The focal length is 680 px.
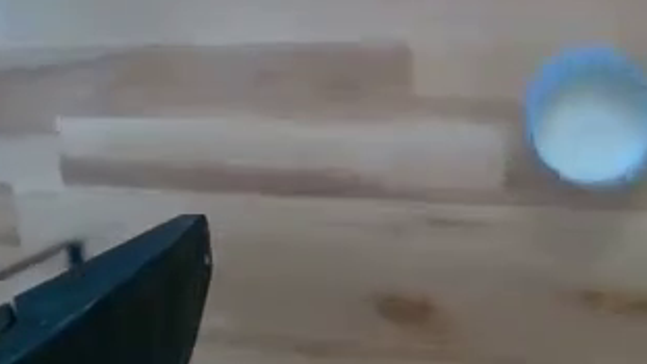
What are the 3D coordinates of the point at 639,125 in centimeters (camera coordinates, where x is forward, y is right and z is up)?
(29.5, 14.6, 2.6)

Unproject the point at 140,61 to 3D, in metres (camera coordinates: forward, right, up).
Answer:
(0.414, -0.108, 0.073)

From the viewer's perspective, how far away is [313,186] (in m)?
0.395

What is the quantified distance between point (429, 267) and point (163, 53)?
0.200m

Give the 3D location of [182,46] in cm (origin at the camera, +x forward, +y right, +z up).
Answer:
(40.1, -8.2, 8.0)

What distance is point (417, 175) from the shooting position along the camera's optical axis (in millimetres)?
371

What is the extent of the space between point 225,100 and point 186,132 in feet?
0.111

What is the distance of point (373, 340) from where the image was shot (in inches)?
16.01

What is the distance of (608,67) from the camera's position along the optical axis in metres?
0.292

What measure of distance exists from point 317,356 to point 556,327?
0.477ft

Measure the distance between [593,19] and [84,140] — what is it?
31.5cm

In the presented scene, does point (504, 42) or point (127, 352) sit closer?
point (127, 352)

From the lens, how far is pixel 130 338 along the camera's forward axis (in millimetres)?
85

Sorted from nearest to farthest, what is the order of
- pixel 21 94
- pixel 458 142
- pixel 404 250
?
pixel 458 142 → pixel 404 250 → pixel 21 94

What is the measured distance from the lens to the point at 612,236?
1.121 ft

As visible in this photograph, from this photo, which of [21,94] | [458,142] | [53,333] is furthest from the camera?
[21,94]

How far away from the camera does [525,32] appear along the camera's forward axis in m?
0.330

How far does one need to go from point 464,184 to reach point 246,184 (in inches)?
5.15

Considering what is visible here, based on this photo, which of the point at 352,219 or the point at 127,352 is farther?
the point at 352,219

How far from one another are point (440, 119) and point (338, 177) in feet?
0.227

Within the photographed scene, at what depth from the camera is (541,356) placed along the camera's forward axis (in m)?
0.373

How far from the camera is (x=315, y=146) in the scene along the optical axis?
15.27 inches

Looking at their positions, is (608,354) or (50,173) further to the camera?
(50,173)
